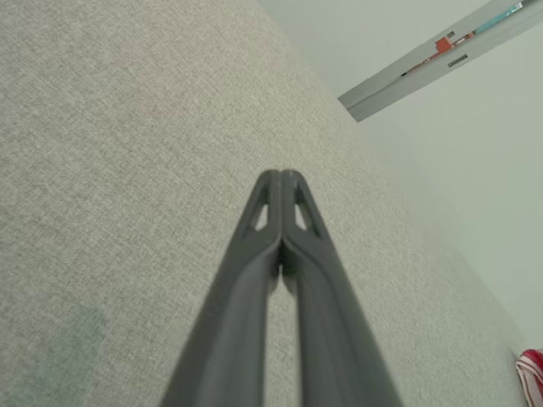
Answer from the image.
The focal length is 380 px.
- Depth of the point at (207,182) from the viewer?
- From where the picture was taken, the point at (207,182) is about 22.3 centimeters away.
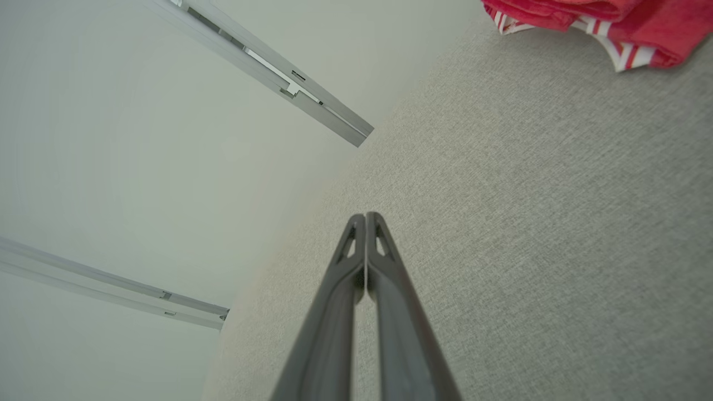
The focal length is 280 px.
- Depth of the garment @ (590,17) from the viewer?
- From where the picture was taken, the garment @ (590,17) is about 15.6 centimeters away.
